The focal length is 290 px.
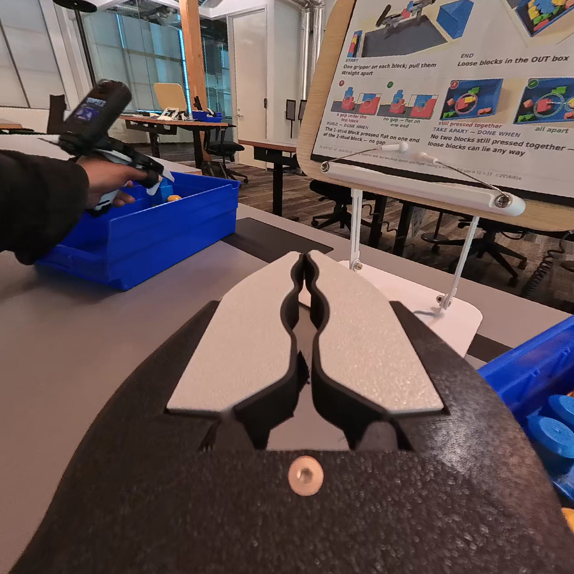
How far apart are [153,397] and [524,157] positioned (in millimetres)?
307

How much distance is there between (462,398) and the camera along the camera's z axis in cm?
6.5

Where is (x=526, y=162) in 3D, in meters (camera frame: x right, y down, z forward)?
(0.201, -0.105, 0.222)

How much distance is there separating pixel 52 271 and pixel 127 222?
0.175 meters

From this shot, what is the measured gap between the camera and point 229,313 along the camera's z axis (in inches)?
3.64

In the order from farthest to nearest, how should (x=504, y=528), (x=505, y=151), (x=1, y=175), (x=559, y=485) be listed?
(x=1, y=175) → (x=505, y=151) → (x=559, y=485) → (x=504, y=528)

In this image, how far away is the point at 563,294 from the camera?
178.4 centimetres

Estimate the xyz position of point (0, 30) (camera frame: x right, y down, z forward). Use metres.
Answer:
(-4.793, -4.357, 4.980)

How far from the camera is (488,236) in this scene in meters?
1.936

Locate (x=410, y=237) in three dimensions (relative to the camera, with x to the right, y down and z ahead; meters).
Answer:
(1.170, -0.474, 2.608)

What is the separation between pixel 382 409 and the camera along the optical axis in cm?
6.4

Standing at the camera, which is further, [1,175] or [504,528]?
[1,175]

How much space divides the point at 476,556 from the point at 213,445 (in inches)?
1.84

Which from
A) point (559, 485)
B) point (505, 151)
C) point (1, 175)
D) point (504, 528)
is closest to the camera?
point (504, 528)

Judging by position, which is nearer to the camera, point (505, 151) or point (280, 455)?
point (280, 455)

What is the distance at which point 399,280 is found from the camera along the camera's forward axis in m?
0.439

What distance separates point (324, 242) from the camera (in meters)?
0.578

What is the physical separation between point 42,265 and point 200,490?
1.707ft

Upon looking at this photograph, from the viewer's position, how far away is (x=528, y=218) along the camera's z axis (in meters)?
0.230

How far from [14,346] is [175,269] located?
198 mm

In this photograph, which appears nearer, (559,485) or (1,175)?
(559,485)

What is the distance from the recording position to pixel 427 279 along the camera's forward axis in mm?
455

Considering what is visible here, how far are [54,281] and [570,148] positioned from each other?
0.586 metres
